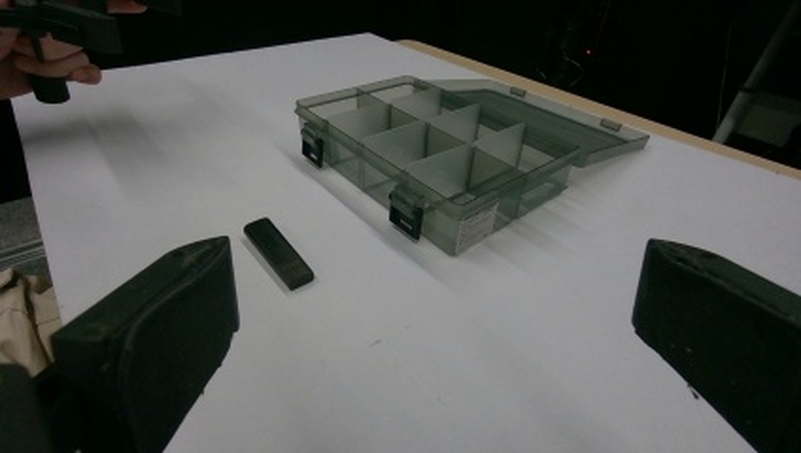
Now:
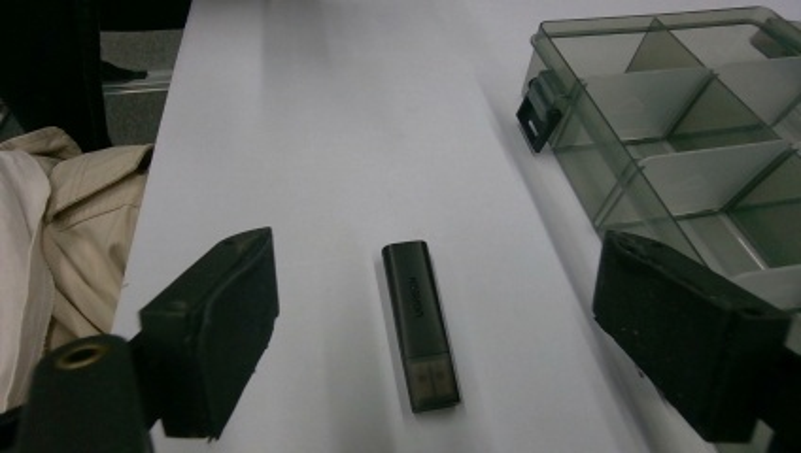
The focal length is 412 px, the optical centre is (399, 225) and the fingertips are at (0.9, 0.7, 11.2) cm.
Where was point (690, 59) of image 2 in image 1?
[380, 102]
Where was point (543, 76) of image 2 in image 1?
[306, 125]
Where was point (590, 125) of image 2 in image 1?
[343, 142]
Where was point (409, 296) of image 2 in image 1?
[267, 241]
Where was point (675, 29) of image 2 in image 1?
[371, 92]
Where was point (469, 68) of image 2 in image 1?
[265, 140]
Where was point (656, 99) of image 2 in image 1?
[369, 120]
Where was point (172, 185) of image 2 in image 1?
[74, 248]
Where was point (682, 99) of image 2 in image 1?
[382, 118]
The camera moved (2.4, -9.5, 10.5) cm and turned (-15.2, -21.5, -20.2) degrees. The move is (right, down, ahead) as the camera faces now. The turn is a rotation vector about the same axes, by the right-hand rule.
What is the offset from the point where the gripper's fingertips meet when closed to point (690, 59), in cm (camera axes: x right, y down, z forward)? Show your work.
In image 1: (380, 102)
Lens distortion: small
Without the rotation = (380, 102) rotated by (15.2, 21.5, 20.2) degrees = (623, -14)
Shift in y = -14 - 59 = -73 px
Pixels from centre = -14 - 225 = -239 px
Depth = (focal length · move down - pixels from centre · move ahead) / shift = (412 · (-9.5) - (-239) · 10.5) / (-73) = (-3914 - (-2509.5)) / (-73) = -1404.5 / (-73) = 19.2 cm
Right of the camera ≈ 13.7 cm
Down from the camera ≈ -7.8 cm
Offset = (right, down, depth) - fingertips = (13.7, -7.8, 19.2) - (0.9, 0.7, 11.2) = (12.8, -8.5, 8.0) cm
Would the fingertips close on that exact spot? no
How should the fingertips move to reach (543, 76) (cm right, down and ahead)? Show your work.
In image 1: (306, 125)
Lens distortion: small
Without the rotation = (306, 125) rotated by (15.2, 21.5, 20.2) degrees = (525, -3)
Shift in y = -3 - 76 = -79 px
Pixels from centre = -3 - 225 = -228 px
Depth = (focal length · move down - pixels from centre · move ahead) / shift = (412 · (-9.5) - (-228) · 10.5) / (-79) = (-3914 - (-2394)) / (-79) = -1520 / (-79) = 19.2 cm
Right of the camera = (x - centre x) · depth / focal length = (543 - 399) · 19.2 / 412 = 6.7 cm
Down from the camera = (y - centre y) · depth / focal length = (76 - 225) · 19.2 / 412 = -6.9 cm
Offset = (right, down, depth) - fingertips = (6.7, -6.9, 19.2) - (0.9, 0.7, 11.2) = (5.8, -7.6, 8.0) cm
Would the fingertips close on that exact spot? no
